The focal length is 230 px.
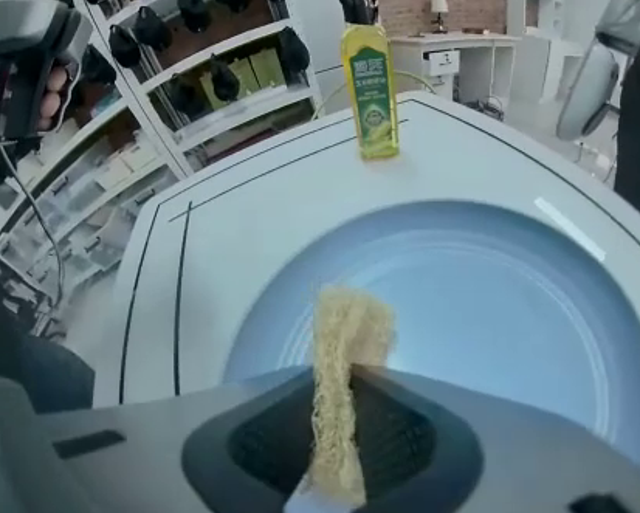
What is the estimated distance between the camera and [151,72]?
126.7 centimetres

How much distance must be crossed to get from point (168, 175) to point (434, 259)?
5.722 ft

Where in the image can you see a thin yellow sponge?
[341,369]

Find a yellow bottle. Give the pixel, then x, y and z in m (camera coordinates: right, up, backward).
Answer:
(372, 90), at (0.050, 0.165, -0.199)

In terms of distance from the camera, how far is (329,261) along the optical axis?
0.172m

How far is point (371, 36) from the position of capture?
15.7cm

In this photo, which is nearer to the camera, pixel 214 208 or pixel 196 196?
pixel 214 208

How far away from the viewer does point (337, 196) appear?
24.4 centimetres

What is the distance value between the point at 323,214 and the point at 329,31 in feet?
4.970

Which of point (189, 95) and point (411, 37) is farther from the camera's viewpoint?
point (411, 37)

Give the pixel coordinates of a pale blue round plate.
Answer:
(507,306)

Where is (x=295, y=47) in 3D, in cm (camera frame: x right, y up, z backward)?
(-15.3, 112.7, -100.4)

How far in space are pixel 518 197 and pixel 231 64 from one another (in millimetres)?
1729

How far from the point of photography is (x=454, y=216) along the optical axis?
153 mm

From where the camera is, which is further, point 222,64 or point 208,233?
point 222,64

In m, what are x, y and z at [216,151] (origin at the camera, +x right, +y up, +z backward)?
(-0.930, 0.925, -1.888)

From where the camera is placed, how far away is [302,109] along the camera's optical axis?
164.3cm

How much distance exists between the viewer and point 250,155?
371 mm

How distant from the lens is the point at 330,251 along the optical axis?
17.3 centimetres

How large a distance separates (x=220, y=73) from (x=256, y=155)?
1.125 m
